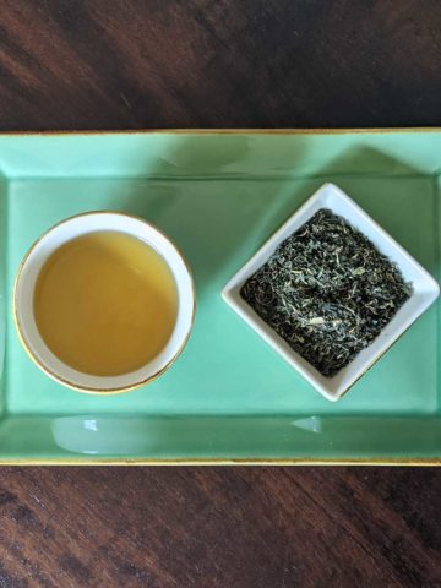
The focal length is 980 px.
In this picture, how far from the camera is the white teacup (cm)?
43.3 cm, roughly.
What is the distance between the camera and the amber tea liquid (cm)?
44.9 cm or so.
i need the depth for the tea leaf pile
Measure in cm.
Somewhere near 44.9 cm.
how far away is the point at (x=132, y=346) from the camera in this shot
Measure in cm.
The camera is 44.7 cm from the point at (x=132, y=346).
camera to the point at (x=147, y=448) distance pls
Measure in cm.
It's about 45.5 cm away.
